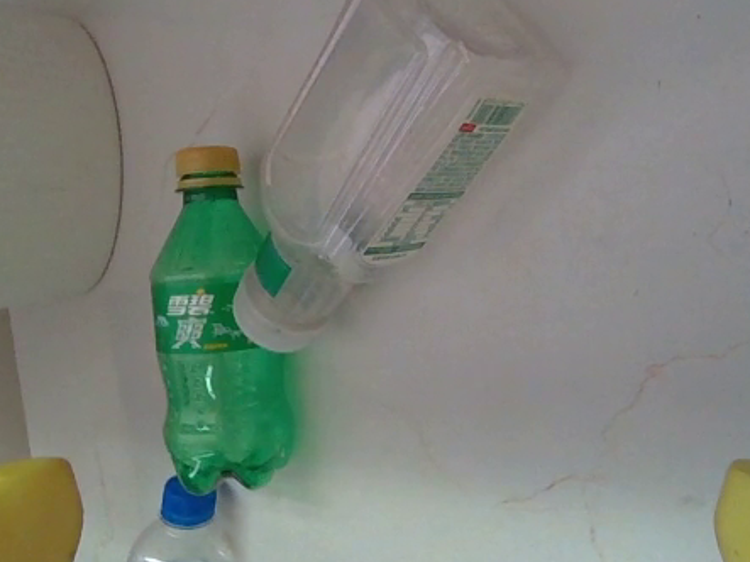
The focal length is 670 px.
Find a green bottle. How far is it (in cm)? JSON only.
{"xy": [229, 425], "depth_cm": 30.6}
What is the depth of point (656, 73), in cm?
19.4
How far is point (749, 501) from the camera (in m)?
0.09
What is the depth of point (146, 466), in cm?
47.9
